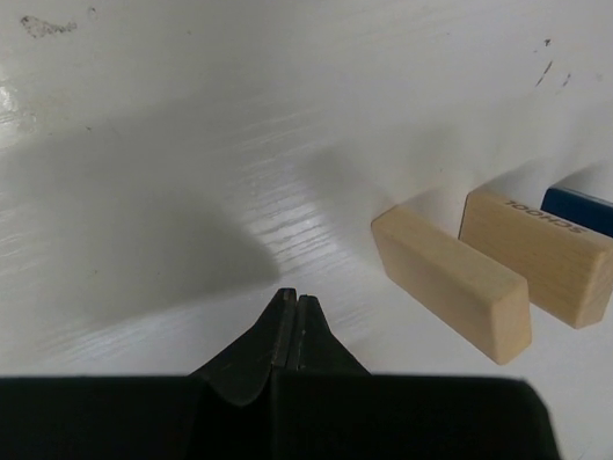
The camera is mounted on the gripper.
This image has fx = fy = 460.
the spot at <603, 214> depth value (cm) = 19
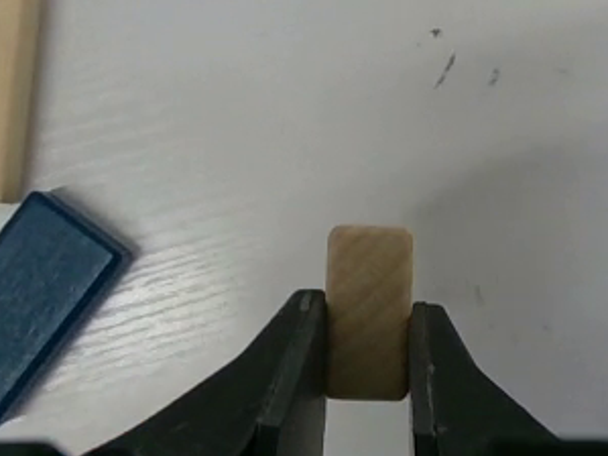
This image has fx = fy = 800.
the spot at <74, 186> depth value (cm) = 23
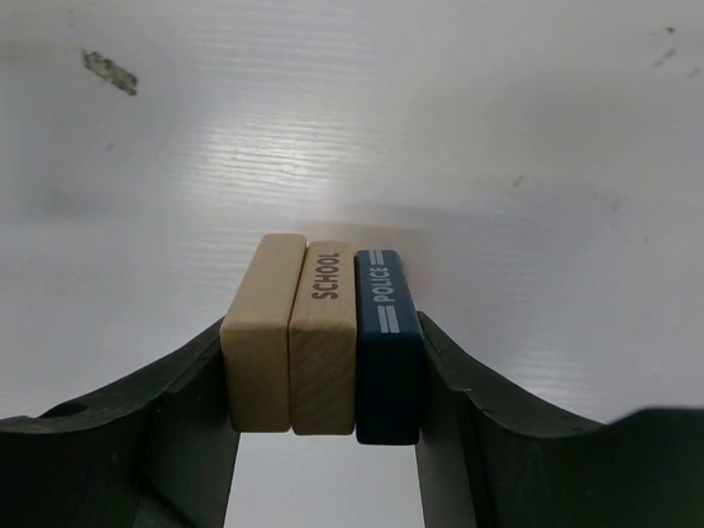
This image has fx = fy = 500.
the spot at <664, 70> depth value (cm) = 22
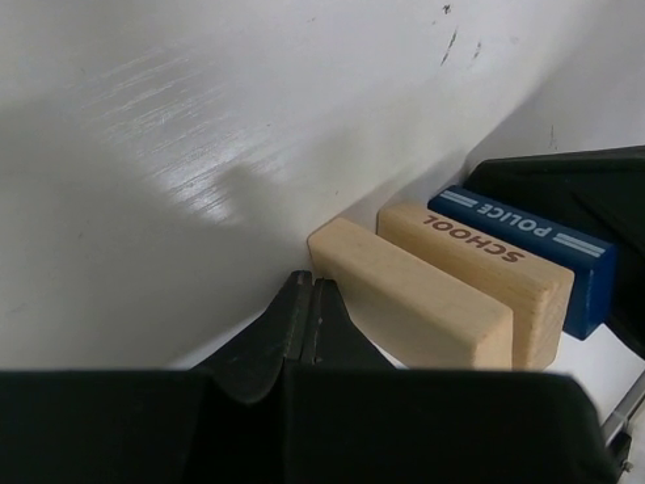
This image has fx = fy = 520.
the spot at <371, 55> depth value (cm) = 14
